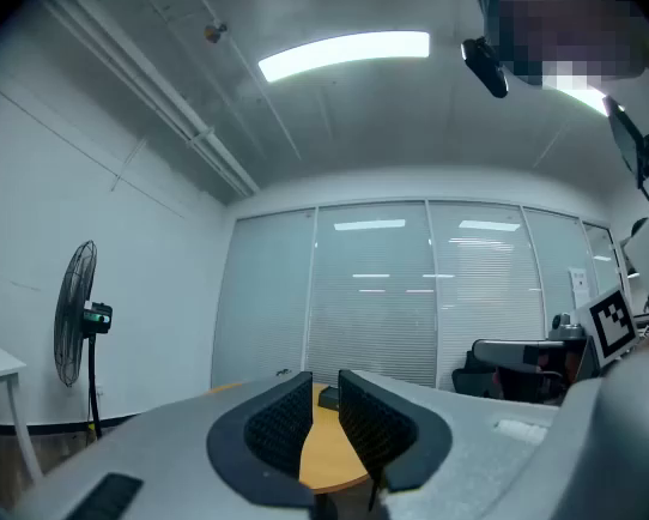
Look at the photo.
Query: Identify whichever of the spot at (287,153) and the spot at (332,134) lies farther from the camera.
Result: the spot at (287,153)
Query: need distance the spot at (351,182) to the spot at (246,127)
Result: 1.55m
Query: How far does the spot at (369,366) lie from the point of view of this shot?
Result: 1.27m
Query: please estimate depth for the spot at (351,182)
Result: 1.97m
